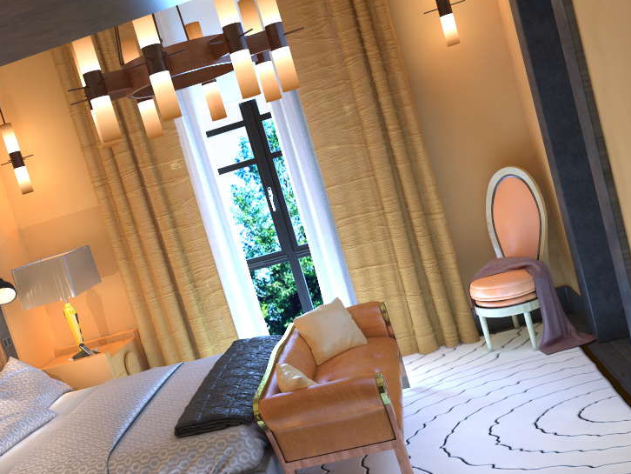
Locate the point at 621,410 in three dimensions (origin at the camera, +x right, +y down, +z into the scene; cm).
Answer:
(149, 85, 385)

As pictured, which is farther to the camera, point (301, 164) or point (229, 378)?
point (301, 164)

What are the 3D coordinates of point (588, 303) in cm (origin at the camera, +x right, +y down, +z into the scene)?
(167, 41, 484)

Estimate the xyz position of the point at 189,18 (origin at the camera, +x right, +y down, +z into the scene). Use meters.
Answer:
(-0.96, -1.64, 5.82)

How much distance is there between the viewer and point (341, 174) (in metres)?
5.52

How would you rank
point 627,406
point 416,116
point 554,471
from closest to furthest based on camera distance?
point 554,471 → point 627,406 → point 416,116

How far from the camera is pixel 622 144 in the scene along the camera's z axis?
11.1 feet

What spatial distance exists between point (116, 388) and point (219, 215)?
1.67 meters

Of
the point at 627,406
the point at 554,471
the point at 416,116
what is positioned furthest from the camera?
the point at 416,116

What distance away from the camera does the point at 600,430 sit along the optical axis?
3696 mm

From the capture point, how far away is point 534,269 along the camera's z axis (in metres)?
5.05

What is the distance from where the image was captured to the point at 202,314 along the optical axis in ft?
18.9

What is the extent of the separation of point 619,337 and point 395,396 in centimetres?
178

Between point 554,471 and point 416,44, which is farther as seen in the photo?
point 416,44

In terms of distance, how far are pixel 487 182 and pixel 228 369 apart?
7.98 ft

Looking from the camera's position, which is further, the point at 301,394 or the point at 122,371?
the point at 122,371

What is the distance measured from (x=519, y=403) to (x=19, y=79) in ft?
14.0

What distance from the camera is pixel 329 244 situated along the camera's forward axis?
18.3ft

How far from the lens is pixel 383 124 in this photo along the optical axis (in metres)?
5.45

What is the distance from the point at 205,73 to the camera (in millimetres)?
4038

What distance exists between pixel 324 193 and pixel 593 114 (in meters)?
2.34

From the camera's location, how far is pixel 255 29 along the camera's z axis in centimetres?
400

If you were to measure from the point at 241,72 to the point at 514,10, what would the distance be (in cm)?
213
